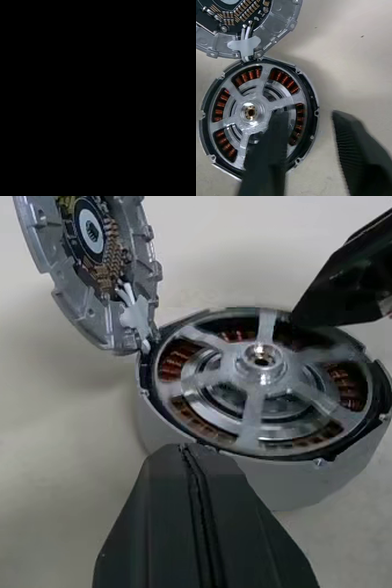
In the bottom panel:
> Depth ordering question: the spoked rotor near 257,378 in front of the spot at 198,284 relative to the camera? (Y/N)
Y
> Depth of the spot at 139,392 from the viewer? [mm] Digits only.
156
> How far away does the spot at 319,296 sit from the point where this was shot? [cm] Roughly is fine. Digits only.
18
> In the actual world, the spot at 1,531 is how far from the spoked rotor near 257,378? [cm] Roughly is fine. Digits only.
10
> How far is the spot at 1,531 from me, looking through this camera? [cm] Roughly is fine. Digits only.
14
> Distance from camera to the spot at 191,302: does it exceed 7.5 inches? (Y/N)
Y
